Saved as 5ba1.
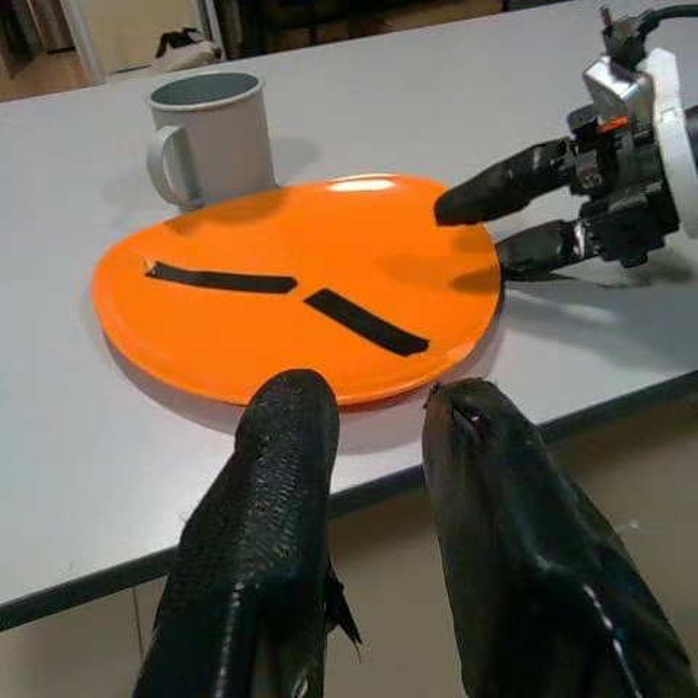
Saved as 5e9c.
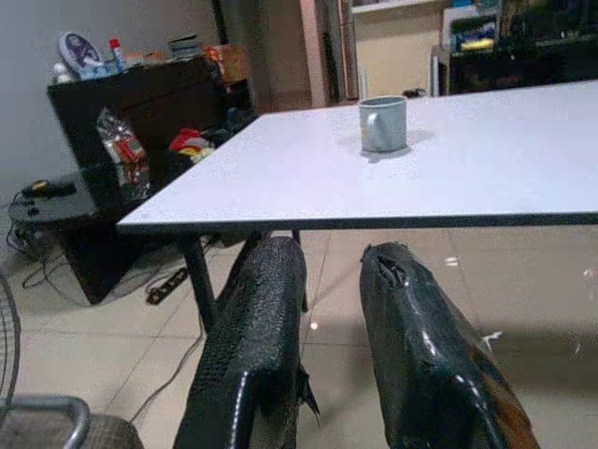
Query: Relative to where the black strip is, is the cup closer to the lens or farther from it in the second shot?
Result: Farther.
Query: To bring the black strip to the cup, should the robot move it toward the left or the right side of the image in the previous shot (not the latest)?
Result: Left.
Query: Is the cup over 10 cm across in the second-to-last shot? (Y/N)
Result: N.
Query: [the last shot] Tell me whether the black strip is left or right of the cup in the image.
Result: Right.
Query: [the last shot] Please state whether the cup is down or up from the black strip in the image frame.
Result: Up.
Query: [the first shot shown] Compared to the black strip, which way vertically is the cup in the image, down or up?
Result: Up.
